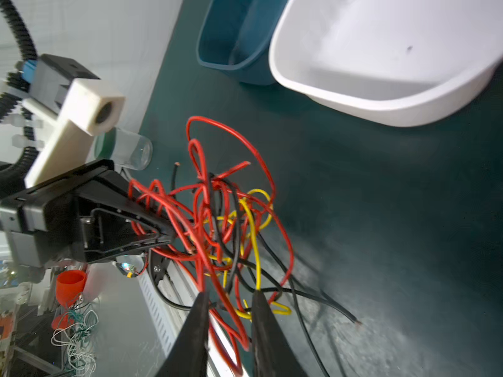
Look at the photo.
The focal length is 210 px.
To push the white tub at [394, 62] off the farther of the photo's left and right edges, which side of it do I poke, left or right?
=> right
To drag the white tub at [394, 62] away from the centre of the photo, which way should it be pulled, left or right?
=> right
